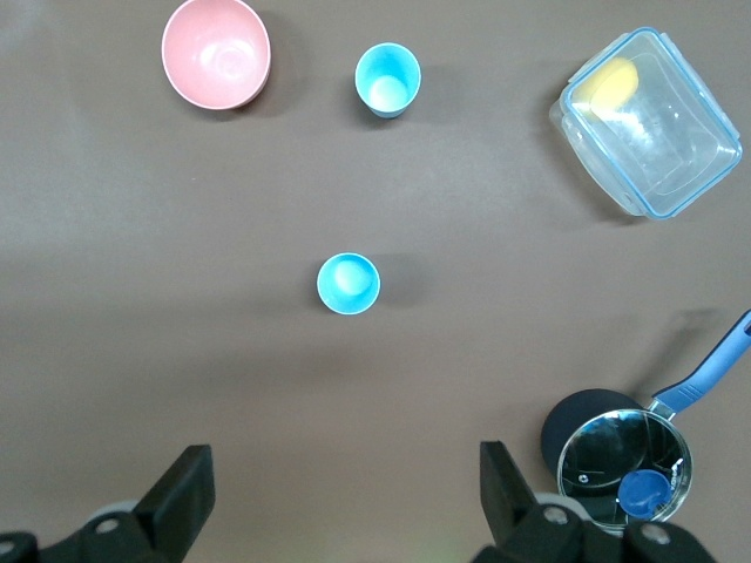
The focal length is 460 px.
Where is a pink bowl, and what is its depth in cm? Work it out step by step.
Pixel: (215, 41)
Opposite edges: (162, 55), (270, 55)
Apparent size = 270 - 162 = 108 px
Physical size ≈ 13.3 cm
Distance from the camera = focal length · physical size / apparent size = 460 · 13.3 / 108 = 56.6 cm
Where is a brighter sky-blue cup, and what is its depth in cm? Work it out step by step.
Pixel: (387, 73)
Opposite edges: (364, 101), (412, 54)
Apparent size = √((412 - 364)² + (101 - 54)²) = 67 px
Physical size ≈ 8.0 cm
Distance from the camera = focal length · physical size / apparent size = 460 · 8.0 / 67 = 54.9 cm
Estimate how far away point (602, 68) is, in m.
0.533
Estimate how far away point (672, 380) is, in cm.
65.0
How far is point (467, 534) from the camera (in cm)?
69.2
